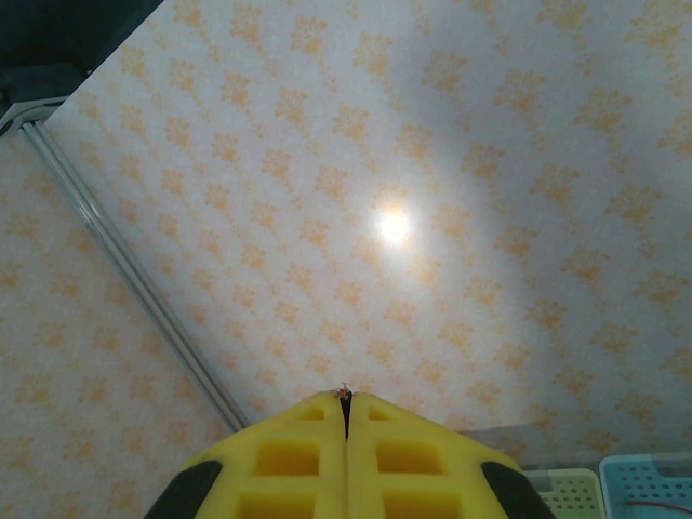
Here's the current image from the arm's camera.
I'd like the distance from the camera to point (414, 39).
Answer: I'd say 20.6 inches.
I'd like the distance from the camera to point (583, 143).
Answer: I'd say 19.9 inches.
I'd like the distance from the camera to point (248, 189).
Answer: I'd say 27.9 inches.
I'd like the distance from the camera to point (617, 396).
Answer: I'd say 24.8 inches.
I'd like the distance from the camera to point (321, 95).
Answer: I'd say 23.4 inches.
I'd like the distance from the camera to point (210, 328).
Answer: I'd say 35.3 inches.
